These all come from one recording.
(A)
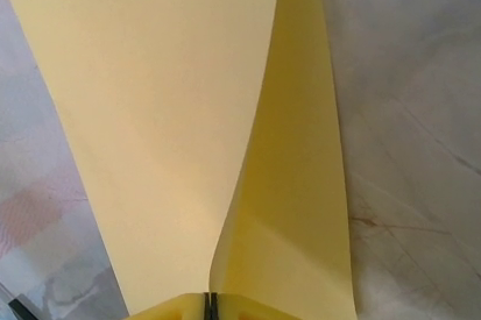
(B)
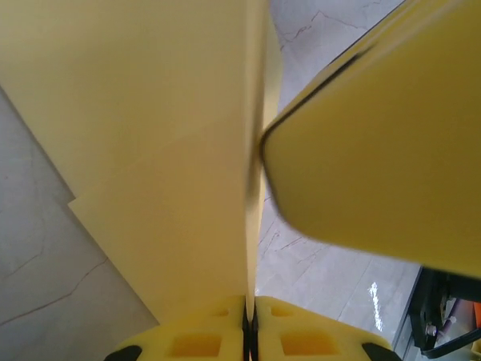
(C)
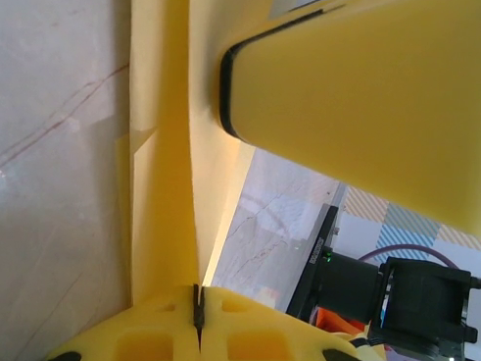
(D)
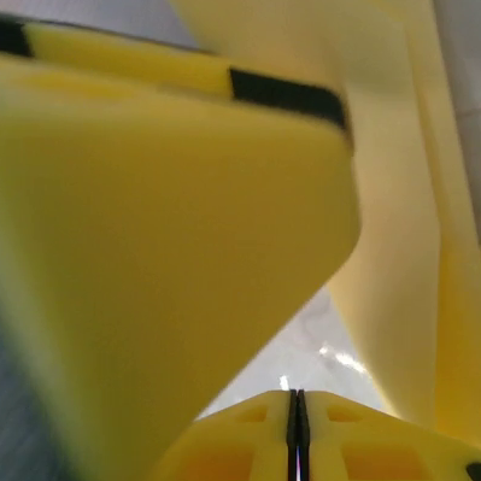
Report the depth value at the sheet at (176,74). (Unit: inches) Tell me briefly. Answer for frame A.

3.7 inches, roughly.

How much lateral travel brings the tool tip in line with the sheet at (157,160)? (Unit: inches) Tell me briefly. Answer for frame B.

Roughly 1.0 inches left for the sheet at (157,160).

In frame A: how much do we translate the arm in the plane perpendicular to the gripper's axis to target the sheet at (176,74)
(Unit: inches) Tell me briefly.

Move the gripper 0.3 inches left and 1.7 inches up.

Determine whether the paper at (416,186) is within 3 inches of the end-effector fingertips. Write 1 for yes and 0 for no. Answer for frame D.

1

